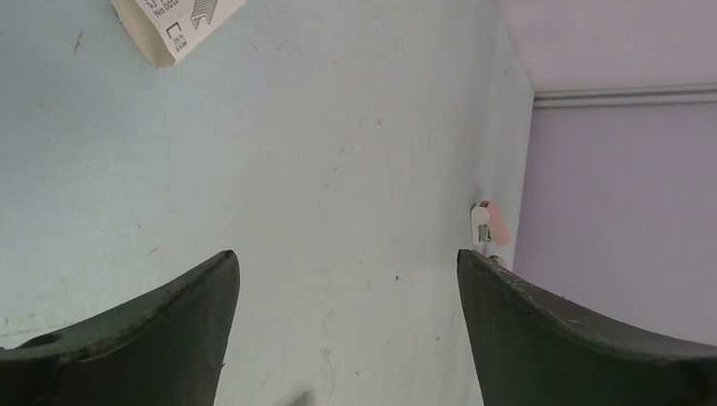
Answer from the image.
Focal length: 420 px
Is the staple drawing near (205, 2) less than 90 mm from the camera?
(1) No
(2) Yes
(1) No
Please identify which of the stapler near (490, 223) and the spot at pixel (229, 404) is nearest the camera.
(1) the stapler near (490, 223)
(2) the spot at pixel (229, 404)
(2) the spot at pixel (229, 404)
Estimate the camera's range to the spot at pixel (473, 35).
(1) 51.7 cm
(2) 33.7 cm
(1) 51.7 cm
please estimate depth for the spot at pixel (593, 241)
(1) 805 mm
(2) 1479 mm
(1) 805 mm
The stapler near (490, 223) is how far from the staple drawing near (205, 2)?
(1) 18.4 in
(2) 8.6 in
(1) 18.4 in
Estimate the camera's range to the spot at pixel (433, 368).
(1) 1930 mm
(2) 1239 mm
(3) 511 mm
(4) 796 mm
(3) 511 mm
